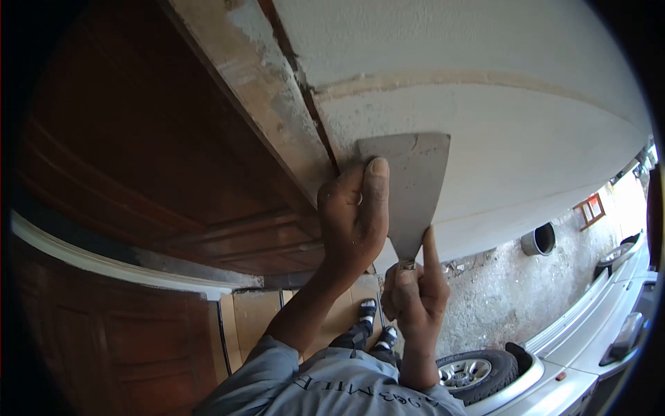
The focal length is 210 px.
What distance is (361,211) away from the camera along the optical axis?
15.9 centimetres

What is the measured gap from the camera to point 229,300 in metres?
1.260

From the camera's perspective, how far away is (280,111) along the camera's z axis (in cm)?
11.5

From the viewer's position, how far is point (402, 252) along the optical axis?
196mm

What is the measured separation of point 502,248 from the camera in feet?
4.866

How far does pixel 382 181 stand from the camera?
14.9 centimetres

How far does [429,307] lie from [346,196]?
13.9 cm

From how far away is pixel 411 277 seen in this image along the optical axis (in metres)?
0.189

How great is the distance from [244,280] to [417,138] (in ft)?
4.676

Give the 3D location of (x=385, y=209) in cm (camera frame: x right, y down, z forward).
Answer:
(3.4, -0.5, 15.3)

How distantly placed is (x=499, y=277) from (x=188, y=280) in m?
2.210

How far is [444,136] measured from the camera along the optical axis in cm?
14.1

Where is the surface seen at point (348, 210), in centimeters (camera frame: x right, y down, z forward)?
(0.8, -0.5, 15.9)

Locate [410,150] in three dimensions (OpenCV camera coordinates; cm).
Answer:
(5.4, -5.0, 14.9)

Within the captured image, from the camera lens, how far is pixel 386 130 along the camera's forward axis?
0.139m
